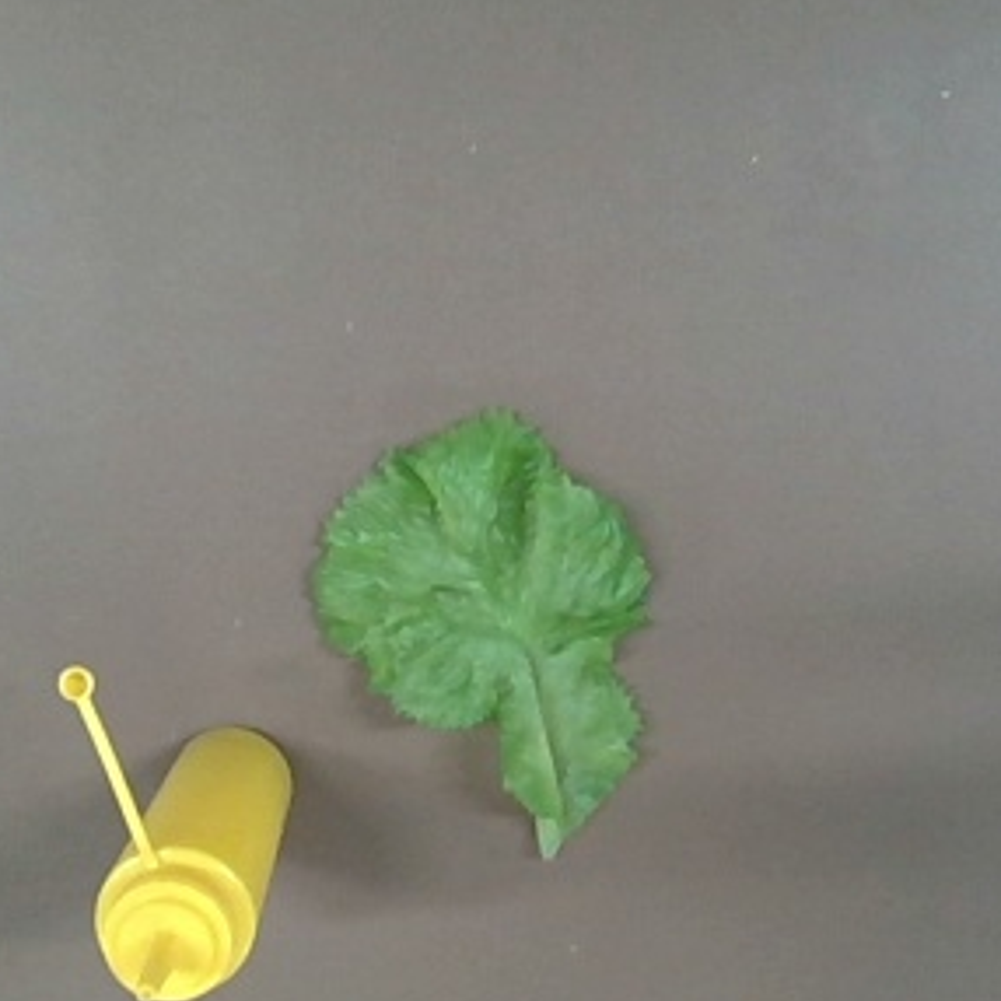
In 'from the camera, the leaf is on the ___ of the yellow squeeze bottle at (x=187, y=883)', which option is incorrect, left or right?
1: left
2: right
1
If the gripper is at the image centre, which way, right or left, must it move in the image to get away from the yellow squeeze bottle at (x=187, y=883)?
1: left
2: right
2
Once the picture is rotated 180 degrees, which would have the smaller top-origin y pixel value, the yellow squeeze bottle at (x=187, y=883) or the leaf?
1: the leaf
2: the yellow squeeze bottle
2
